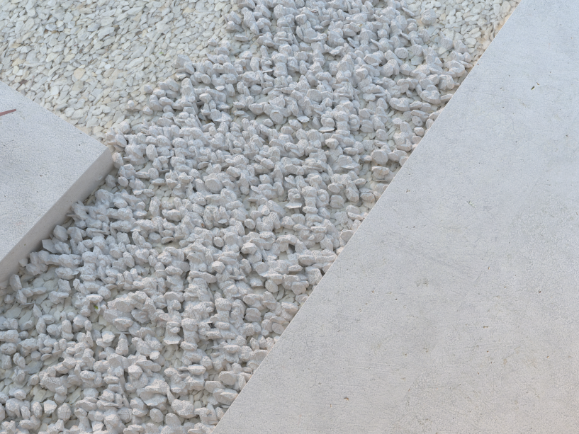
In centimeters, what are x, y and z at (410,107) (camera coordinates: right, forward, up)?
(44, 234, 39)

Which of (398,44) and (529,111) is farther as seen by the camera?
(398,44)

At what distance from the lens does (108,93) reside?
7.70 feet

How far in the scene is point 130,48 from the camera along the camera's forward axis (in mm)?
2455

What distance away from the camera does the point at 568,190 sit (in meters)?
2.15

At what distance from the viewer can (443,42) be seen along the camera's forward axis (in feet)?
8.22

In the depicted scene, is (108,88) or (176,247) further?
(108,88)

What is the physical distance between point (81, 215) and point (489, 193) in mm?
1355

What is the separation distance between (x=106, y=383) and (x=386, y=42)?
5.30ft

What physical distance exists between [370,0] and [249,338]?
1454 millimetres

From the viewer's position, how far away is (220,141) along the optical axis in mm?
2216

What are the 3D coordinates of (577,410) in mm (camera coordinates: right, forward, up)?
(829, 1787, -557)

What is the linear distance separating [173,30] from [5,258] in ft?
3.70

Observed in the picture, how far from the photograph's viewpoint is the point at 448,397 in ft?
5.87

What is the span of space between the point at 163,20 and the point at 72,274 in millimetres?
1123

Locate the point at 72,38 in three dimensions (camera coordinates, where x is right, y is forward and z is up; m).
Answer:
(-0.84, 2.47, 0.68)

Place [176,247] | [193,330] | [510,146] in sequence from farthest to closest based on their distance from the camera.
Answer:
[510,146] → [176,247] → [193,330]

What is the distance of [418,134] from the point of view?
2.29 m

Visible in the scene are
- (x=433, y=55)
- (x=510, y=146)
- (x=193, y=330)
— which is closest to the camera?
(x=193, y=330)

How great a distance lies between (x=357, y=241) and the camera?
6.65ft

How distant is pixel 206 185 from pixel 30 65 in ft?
2.87

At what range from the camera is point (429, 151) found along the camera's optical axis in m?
2.21

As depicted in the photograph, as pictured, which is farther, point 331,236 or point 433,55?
point 433,55
